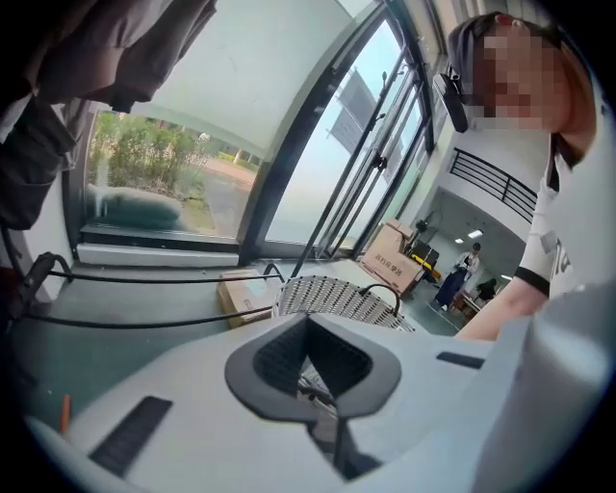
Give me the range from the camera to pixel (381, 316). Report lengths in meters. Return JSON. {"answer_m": 0.381}
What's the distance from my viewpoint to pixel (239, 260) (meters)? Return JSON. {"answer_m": 0.816}
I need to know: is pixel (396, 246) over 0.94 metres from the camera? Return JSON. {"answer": true}
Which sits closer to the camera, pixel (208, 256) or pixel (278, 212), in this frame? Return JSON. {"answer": "pixel (208, 256)"}
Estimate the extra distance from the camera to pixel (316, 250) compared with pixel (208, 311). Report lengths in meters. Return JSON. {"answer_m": 0.846}
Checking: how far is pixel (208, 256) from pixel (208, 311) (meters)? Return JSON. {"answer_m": 0.284}
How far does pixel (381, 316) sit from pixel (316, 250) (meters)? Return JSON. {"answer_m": 0.991}
